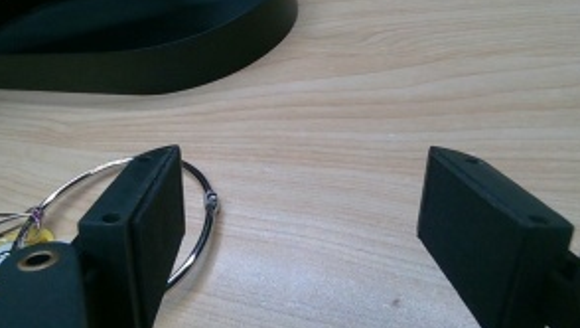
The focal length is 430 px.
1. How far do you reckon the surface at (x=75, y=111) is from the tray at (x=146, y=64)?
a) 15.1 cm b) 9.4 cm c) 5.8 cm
c) 5.8 cm
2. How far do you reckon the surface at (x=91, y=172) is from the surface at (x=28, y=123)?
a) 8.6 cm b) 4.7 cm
a) 8.6 cm
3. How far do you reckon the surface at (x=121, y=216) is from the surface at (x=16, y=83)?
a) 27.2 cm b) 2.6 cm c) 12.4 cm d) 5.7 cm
a) 27.2 cm
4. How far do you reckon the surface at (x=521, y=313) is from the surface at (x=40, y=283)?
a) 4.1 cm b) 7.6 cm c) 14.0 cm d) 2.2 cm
b) 7.6 cm
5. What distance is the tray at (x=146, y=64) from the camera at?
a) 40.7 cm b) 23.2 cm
b) 23.2 cm
